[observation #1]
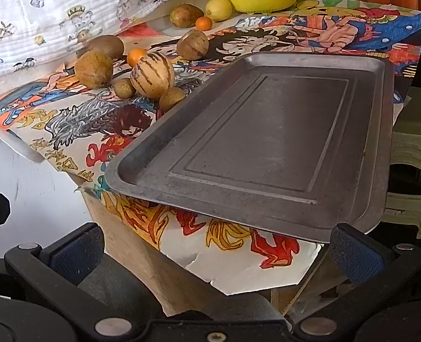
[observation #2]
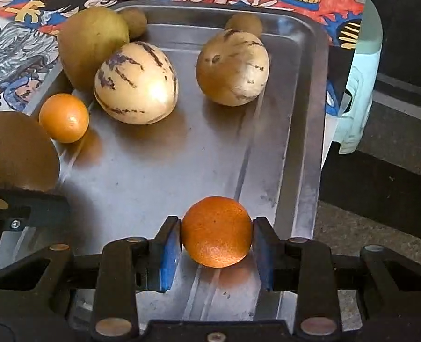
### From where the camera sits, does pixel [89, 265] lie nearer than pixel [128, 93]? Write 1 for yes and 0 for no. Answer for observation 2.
1

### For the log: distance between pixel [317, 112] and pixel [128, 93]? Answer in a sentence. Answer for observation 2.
Between pixel [317, 112] and pixel [128, 93], the distance is 116 millimetres.

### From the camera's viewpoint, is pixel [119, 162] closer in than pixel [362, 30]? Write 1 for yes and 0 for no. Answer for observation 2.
1

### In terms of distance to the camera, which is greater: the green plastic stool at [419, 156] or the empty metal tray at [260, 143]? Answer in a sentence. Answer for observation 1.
Of the two, the green plastic stool at [419, 156] and the empty metal tray at [260, 143], the farther is the green plastic stool.

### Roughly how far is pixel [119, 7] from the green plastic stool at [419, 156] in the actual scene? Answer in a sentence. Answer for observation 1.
The vector from pixel [119, 7] to the green plastic stool at [419, 156] has a length of 772 millimetres.

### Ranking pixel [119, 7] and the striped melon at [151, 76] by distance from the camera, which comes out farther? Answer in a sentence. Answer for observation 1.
Given pixel [119, 7] and the striped melon at [151, 76], the farther one from the lens is pixel [119, 7].

